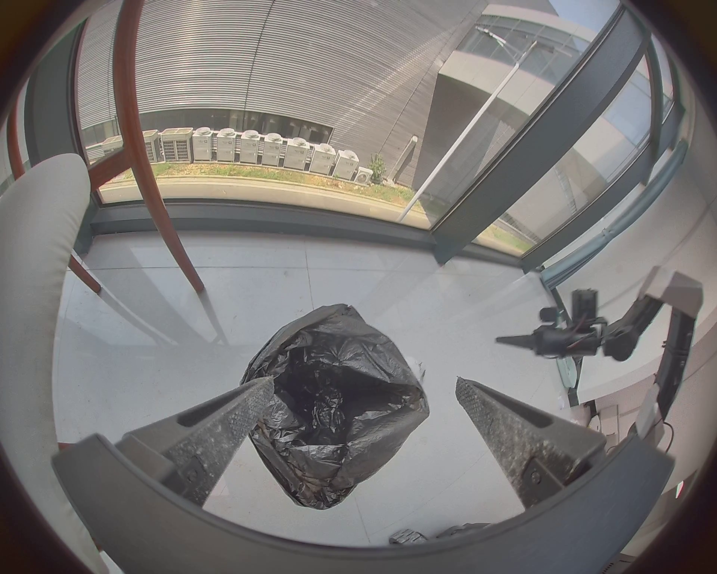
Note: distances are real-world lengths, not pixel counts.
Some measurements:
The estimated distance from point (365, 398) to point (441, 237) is 83 centimetres.
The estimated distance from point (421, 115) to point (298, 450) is 77 centimetres.
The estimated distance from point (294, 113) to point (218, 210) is 35 centimetres.
